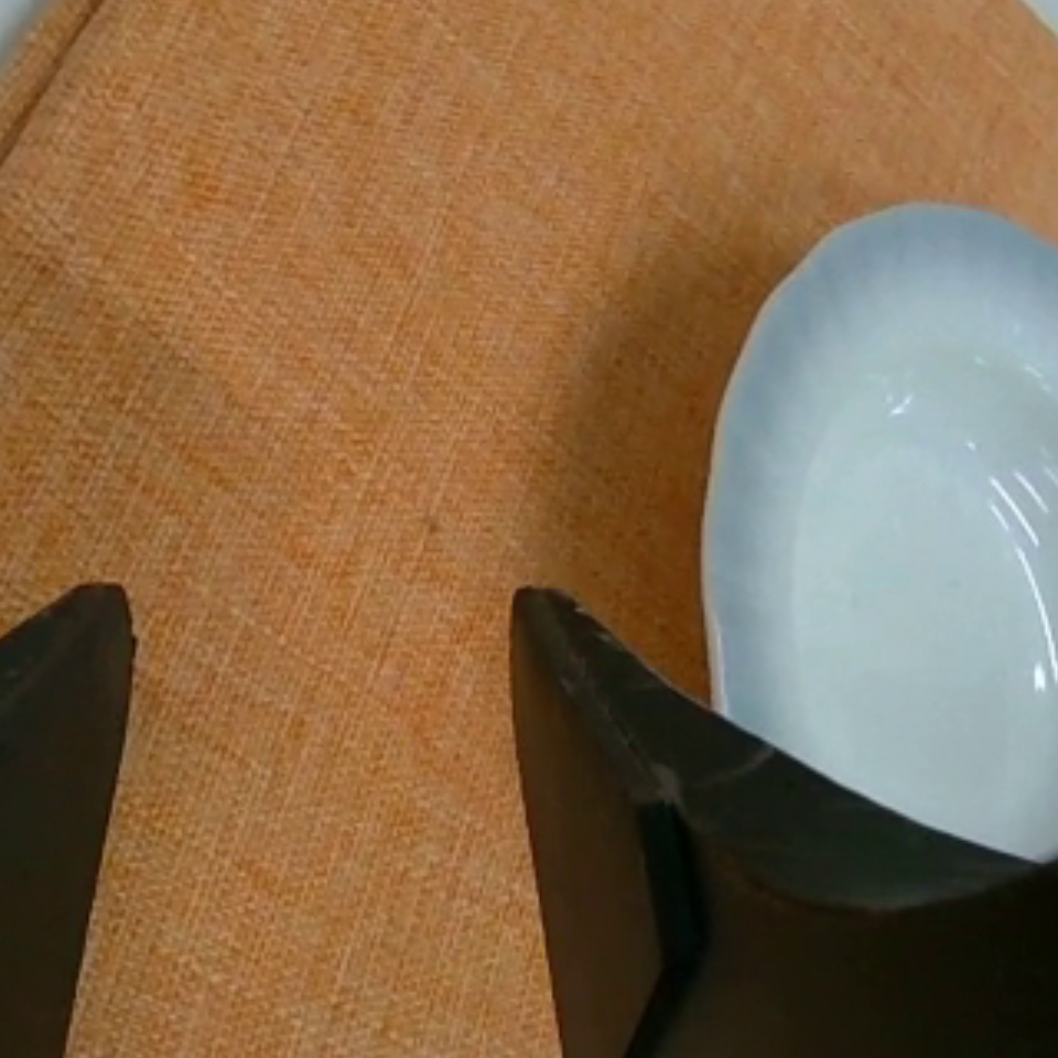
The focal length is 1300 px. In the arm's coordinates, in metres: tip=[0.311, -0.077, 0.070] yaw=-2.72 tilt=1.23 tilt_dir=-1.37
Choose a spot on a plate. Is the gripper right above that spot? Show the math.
Plate: pixel (986, 606)
Where the gripper would land: (171, 667)
Gap right in the picture ≈ 0.191 m
Gap up in the picture ≈ 0.024 m
Picture right, in the arm's axes = (cos(yaw), sin(yaw)) = (cos(-2.72), sin(-2.72)) = (-0.912, -0.409)
Picture up, in the arm's axes = (-sin(yaw), cos(yaw)) = (0.409, -0.912)
Move = gap right × picture right + gap up × picture up = 0.191 × (-0.912, -0.409) + 0.024 × (0.409, -0.912) = (-0.164, -0.100) m
New position = tip + move = (0.311, -0.077) + (-0.164, -0.100) = (0.147, -0.177) m
Length of the move = √((-0.164)² + (-0.100)²) = 0.192 m
Lined up (within 0.02 m)? 0.192 ≥ 0.02, so no
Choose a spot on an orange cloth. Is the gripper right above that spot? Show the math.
Orange cloth: pixel (309, 309)
Where the gripper would land: (171, 667)
Gap right in the picture ≈ 0.022 m
Gap up in the picture ≈ 0.061 m
Picture right, in the arm's axes = (cos(yaw), sin(yaw)) = (cos(-2.72), sin(-2.72)) = (-0.912, -0.409)
Picture up, in the arm's axes = (-sin(yaw), cos(yaw)) = (0.409, -0.912)
Move = gap right × picture right + gap up × picture up = 0.022 × (-0.912, -0.409) + 0.061 × (0.409, -0.912) = (0.005, -0.065) m
New position = tip + move = (0.311, -0.077) + (0.005, -0.065) = (0.316, -0.142) m
Length of the move = √(0.005² + (-0.065)²) = 0.065 m
Lined up (within 0.02 m)? 0.065 ≥ 0.02, so no
